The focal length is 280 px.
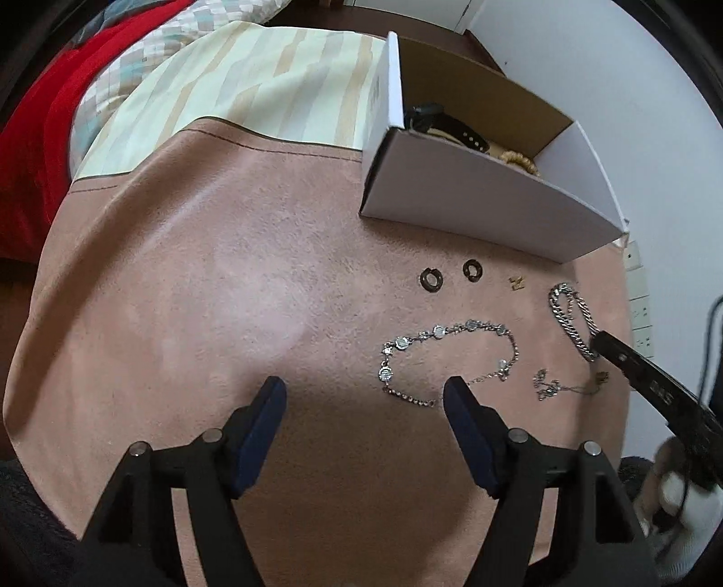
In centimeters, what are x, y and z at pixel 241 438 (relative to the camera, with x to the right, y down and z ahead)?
(-3.8, 4.1, 7.3)

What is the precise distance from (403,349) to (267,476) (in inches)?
3.84

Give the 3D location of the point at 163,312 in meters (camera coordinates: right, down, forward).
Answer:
(-0.105, 0.003, 0.117)

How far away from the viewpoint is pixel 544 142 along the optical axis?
0.186 meters

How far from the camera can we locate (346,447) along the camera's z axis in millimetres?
126

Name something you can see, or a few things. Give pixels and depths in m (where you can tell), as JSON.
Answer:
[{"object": "black band", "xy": [448, 122]}, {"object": "white cardboard box", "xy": [479, 199], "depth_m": 0.126}, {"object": "wooden bead bracelet", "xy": [520, 158]}, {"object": "fine silver chain", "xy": [565, 386]}]

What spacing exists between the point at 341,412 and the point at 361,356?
3.0cm

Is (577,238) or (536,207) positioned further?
(577,238)

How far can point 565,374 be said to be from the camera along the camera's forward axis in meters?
0.167

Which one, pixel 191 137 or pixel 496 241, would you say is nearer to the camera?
pixel 191 137

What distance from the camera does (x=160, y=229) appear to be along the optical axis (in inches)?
4.82

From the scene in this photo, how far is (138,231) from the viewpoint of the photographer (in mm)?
115

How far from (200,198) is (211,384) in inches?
4.10

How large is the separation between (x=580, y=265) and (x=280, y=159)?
0.867 ft

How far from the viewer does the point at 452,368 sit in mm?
147

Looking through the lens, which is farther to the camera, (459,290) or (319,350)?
(459,290)

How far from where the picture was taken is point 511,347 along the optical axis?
159mm

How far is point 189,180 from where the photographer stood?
0.415 ft
